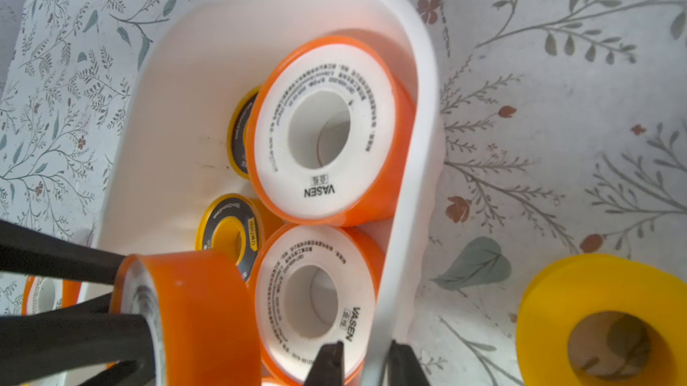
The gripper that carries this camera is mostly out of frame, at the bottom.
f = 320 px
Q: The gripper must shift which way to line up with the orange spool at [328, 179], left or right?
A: left
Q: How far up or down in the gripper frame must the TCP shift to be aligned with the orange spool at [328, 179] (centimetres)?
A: up 3.4 cm
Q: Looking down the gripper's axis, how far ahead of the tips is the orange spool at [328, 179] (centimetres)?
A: 4.8 cm
